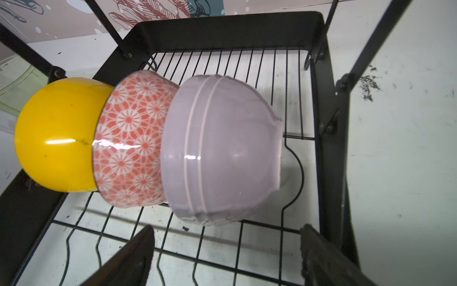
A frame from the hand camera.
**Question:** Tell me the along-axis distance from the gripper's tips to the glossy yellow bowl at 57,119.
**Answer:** approx. 5.6 centimeters

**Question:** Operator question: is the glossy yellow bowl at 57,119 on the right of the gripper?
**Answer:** no

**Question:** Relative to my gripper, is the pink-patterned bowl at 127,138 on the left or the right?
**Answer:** left

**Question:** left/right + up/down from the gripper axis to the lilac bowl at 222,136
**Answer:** left: 0.1 centimeters, then up: 5.0 centimeters

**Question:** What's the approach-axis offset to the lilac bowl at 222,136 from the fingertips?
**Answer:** approx. 1.8 centimeters

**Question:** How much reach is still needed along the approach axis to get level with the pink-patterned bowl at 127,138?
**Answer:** approx. 3.0 centimeters

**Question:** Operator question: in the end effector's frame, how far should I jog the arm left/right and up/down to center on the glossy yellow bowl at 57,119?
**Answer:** left: 12.9 centimeters, then up: 4.6 centimeters

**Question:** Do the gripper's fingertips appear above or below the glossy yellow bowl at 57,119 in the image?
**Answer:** below

